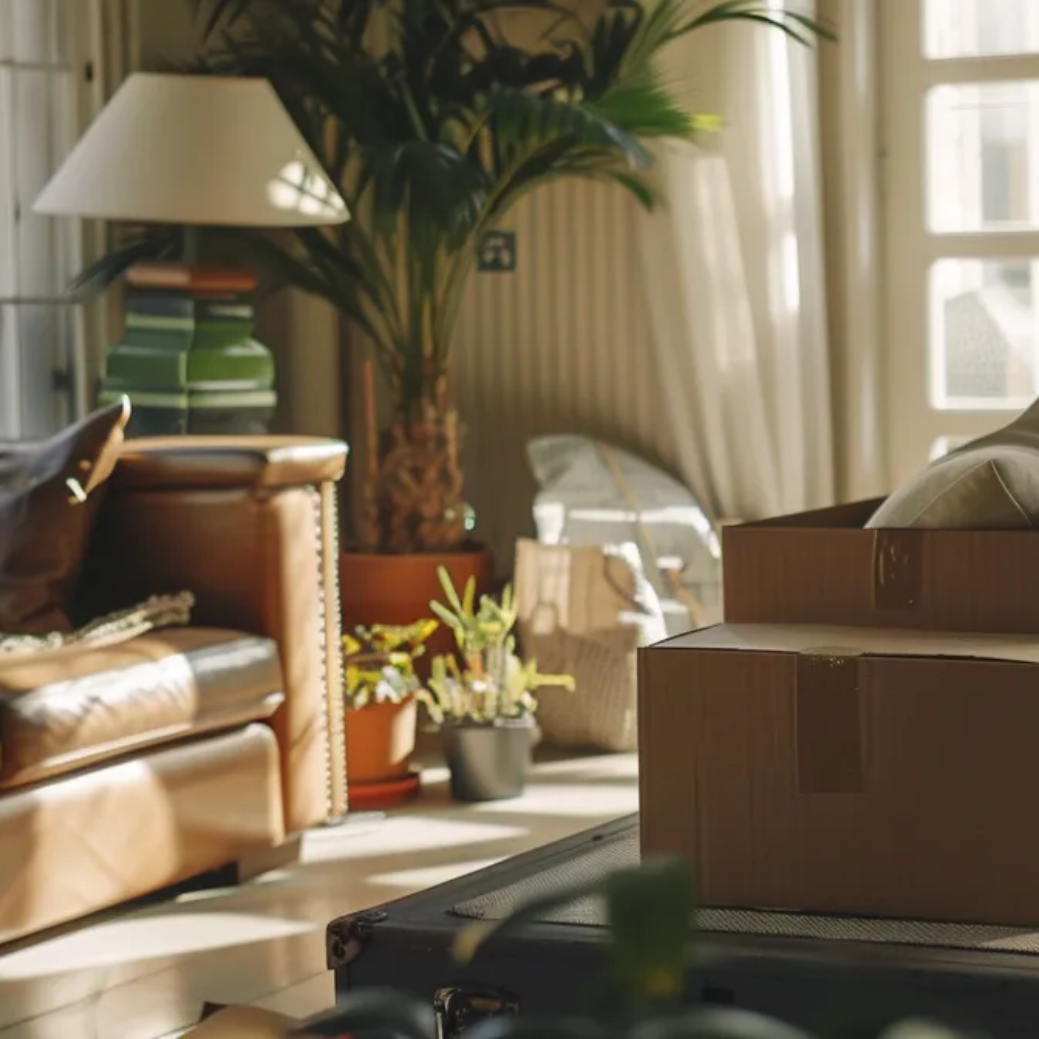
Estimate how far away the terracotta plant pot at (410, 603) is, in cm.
519.1
